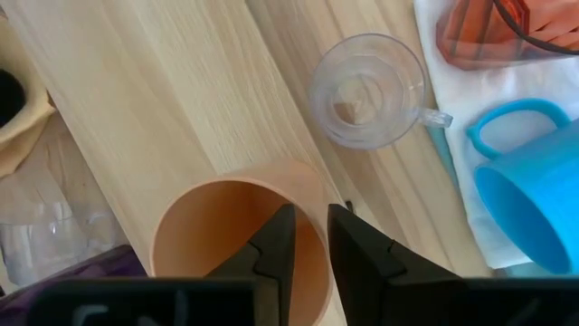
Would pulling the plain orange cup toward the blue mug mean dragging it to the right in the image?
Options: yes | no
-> yes
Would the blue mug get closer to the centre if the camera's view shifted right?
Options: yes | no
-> yes
